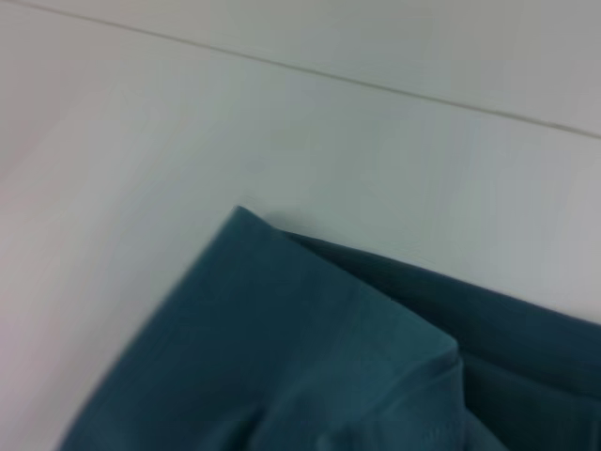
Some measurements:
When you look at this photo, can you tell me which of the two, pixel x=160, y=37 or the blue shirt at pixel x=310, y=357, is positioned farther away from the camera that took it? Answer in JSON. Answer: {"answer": "pixel x=160, y=37"}
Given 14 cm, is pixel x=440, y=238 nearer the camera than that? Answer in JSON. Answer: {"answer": false}
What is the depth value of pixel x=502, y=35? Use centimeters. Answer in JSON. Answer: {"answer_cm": 39.2}
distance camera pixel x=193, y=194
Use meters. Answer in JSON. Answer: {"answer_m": 0.396}
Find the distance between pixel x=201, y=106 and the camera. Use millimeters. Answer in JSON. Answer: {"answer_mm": 439}
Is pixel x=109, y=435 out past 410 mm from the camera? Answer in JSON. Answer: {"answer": false}
